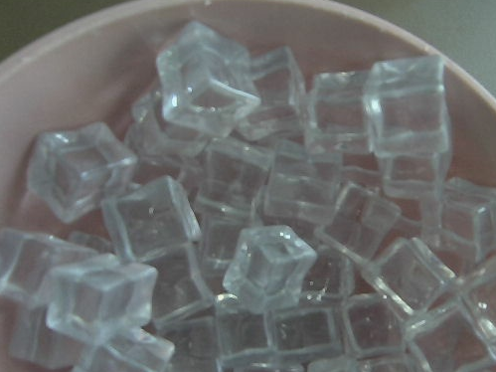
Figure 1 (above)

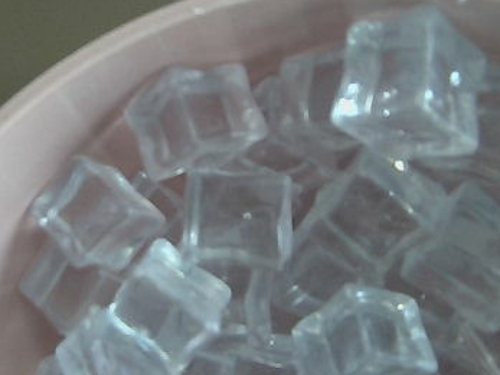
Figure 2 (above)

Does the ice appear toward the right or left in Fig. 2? Left
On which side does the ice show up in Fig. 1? Left
